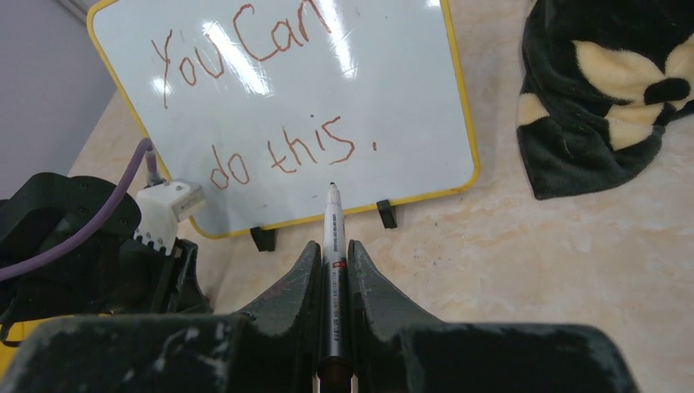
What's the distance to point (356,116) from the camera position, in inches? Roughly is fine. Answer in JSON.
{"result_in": 13}
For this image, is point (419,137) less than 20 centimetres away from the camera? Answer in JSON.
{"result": false}
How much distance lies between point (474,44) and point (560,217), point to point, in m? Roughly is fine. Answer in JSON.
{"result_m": 0.26}
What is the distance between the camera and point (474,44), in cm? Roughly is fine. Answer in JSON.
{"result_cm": 47}
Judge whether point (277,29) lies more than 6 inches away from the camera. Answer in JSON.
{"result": true}
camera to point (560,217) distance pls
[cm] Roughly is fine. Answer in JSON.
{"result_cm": 34}
